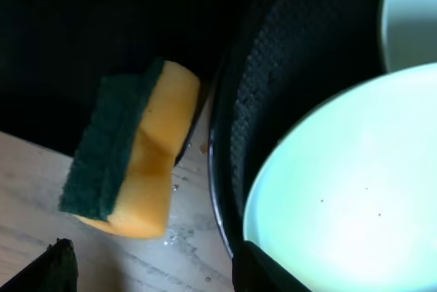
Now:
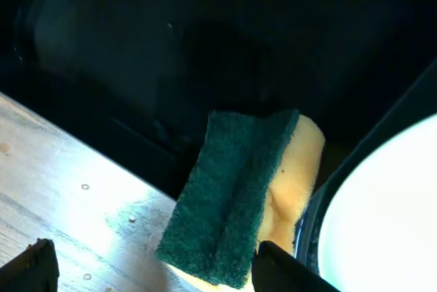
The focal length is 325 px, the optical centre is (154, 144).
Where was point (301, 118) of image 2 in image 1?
[166, 63]
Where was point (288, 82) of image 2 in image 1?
[161, 36]
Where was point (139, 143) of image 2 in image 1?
[45, 121]
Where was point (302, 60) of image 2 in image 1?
[167, 13]
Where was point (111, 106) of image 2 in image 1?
[12, 92]
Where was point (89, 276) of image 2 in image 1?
hidden
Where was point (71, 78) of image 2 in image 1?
out of view
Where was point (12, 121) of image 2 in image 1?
out of view
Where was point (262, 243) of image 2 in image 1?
on the gripper
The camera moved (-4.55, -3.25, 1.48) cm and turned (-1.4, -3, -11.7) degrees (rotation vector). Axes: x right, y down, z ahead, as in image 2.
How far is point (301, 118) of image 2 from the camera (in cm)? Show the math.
Match in image 1: (166, 63)
Lens distortion: small
With the camera's turn undone = (166, 63) rotated by (1.4, 3, 11.7) degrees = (200, 60)
Disparity in x = 200 - 301 = -101 px
Pixels from centre = 200 - 154 = 46 px
Depth = (focal length × move right - pixels from centre × move ahead) / disparity = (325 × (-4.55) - 46 × 1.48) / (-101) = (-1478.75 - 68.08) / (-101) = -1546.83 / (-101) = 15.3 cm
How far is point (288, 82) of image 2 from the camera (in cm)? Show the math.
Match in image 1: (161, 36)
Lens distortion: small
With the camera's turn undone = (161, 36) rotated by (1.4, 3, 11.7) degrees = (201, 32)
Disparity in x = 201 - 288 = -87 px
Pixels from centre = 201 - 154 = 47 px
Depth = (focal length × move right - pixels from centre × move ahead) / disparity = (325 × (-4.55) - 47 × 1.48) / (-87) = (-1478.75 - 69.56) / (-87) = -1548.31 / (-87) = 17.8 cm
